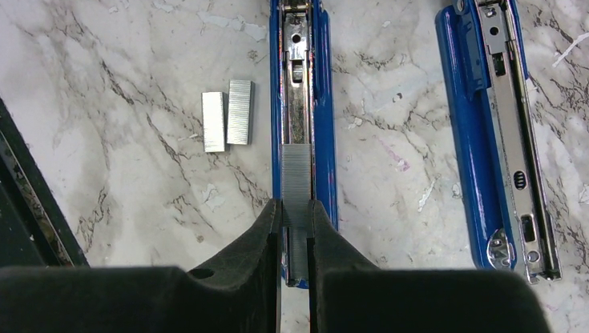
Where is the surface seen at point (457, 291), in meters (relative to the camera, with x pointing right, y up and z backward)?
(0.015, -0.012, -0.032)

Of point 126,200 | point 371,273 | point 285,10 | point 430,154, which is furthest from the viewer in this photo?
point 126,200

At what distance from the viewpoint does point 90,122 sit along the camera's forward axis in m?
0.208

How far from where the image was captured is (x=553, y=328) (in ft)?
0.615

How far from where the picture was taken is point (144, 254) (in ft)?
0.692

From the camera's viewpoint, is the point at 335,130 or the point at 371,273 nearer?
the point at 371,273

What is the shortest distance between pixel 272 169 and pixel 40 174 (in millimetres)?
146

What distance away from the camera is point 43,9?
0.677ft

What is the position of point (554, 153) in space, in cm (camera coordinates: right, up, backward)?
(14.1, 0.7, -18.0)

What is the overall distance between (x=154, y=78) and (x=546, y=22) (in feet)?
0.713

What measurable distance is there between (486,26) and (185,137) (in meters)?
0.166

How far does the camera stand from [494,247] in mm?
179

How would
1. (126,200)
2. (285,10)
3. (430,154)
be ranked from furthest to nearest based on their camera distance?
(126,200), (430,154), (285,10)

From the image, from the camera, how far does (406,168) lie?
7.47 inches

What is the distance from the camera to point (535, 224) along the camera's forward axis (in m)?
0.158

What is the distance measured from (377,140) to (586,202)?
0.119 metres

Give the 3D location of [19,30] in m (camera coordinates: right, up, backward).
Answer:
(-0.161, 0.080, -0.209)

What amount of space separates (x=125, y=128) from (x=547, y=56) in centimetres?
23.8

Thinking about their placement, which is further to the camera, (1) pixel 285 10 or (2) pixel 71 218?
(2) pixel 71 218

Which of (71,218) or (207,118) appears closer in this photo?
(207,118)

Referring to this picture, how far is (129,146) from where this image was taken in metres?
0.207

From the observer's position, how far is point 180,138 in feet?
0.666

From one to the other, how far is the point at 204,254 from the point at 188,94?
0.094 meters
